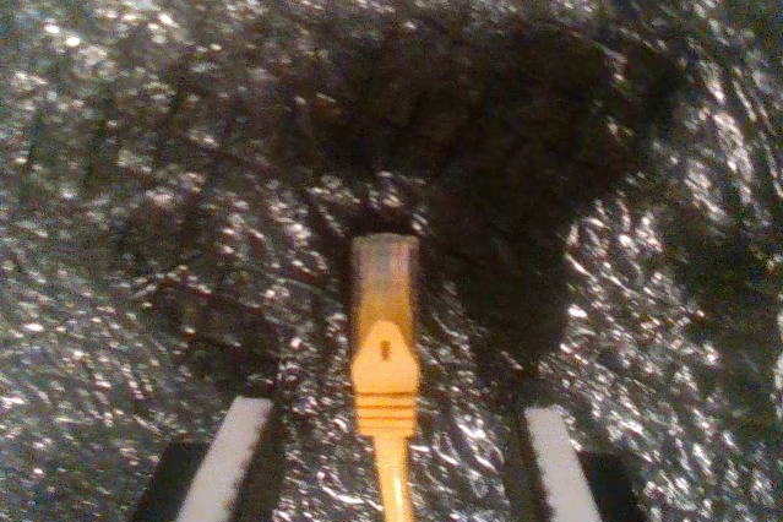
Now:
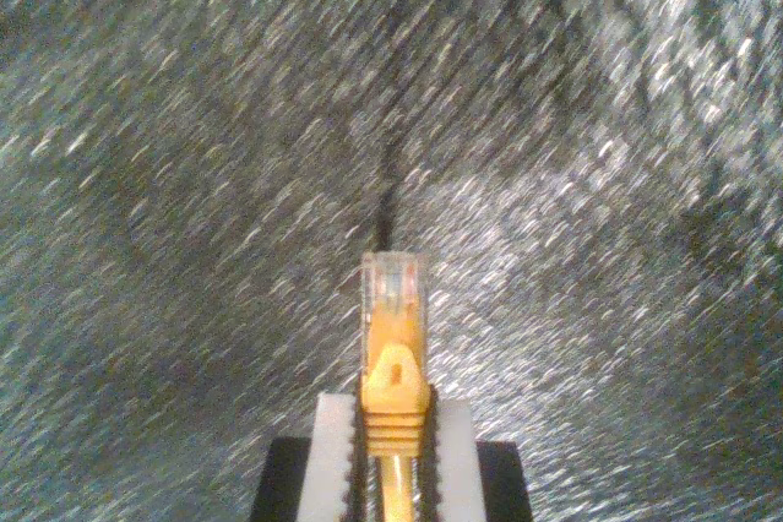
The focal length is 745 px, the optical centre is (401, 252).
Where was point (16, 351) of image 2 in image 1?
out of view
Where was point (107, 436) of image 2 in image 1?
out of view
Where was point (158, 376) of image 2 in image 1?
out of view
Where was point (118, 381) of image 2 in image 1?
out of view
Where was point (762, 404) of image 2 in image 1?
out of view
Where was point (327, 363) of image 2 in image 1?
out of view
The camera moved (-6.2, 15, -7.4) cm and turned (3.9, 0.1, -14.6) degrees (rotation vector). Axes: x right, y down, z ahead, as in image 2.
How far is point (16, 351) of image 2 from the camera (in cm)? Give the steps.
Same point in image 1: out of view, so can't triangulate
Depth by eye ~ 29.2 cm
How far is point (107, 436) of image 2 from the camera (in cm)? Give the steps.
Same point in image 1: out of view, so can't triangulate
Depth by eye ~ 30.4 cm
